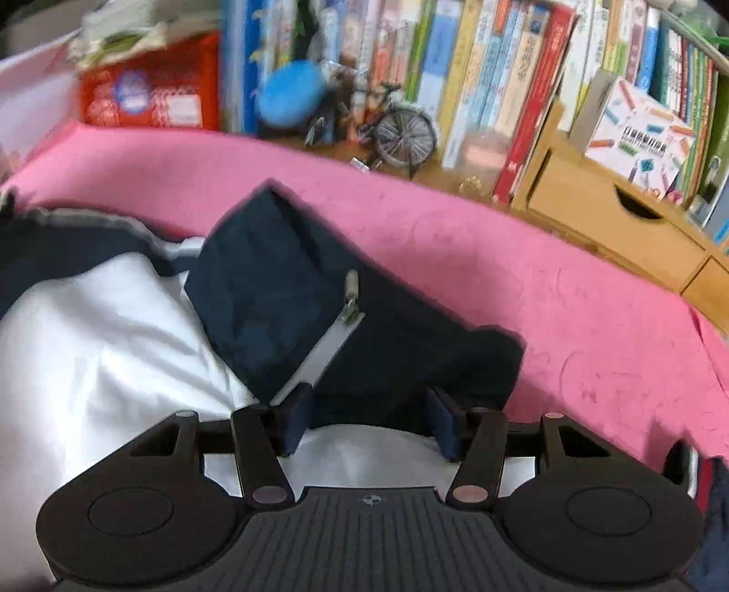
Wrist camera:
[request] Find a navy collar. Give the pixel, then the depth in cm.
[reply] column 283, row 283, 17.6 cm
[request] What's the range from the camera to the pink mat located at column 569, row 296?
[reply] 24.6 cm
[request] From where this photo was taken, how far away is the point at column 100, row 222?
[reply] 19.8 cm
